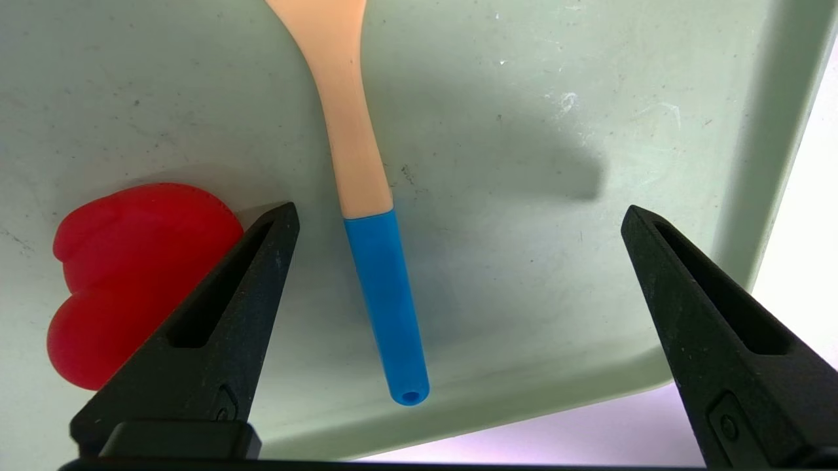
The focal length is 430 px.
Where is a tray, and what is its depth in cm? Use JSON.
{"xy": [563, 110], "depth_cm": 11.7}
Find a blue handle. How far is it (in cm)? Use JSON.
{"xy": [370, 231], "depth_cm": 11.4}
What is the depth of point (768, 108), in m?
0.121
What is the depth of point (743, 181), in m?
0.135
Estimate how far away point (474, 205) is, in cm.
13.0
